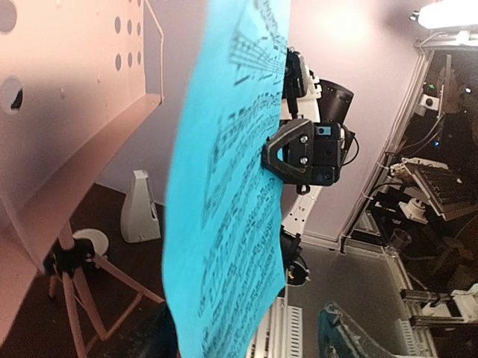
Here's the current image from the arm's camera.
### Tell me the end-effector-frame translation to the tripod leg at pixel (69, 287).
left: 21.2 centimeters; down: 11.8 centimeters; forward: 9.8 centimeters

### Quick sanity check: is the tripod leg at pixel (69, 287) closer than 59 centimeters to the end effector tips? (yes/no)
yes

